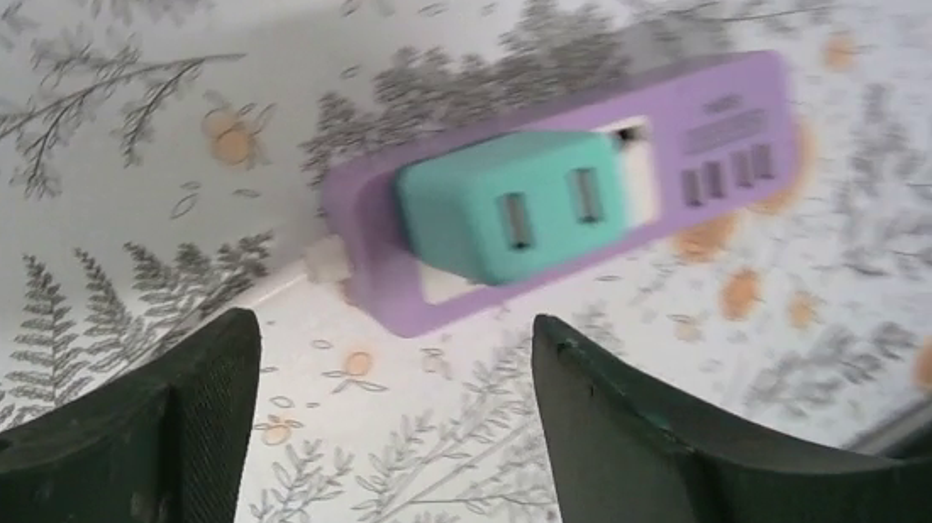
If a cloth is pulled across the picture starting from the right edge, which gets covered first: the purple power strip at (717, 139) or the teal plug at (522, 207)?
the purple power strip
If the photo were rotated 180 degrees, which side of the teal plug at (522, 207) would the purple power strip at (717, 139) be on, right or left?
left
If the gripper always grabs whichever remaining object is closest to the camera, would it grab the purple power strip at (717, 139) later than the teal plug at (522, 207)?
yes
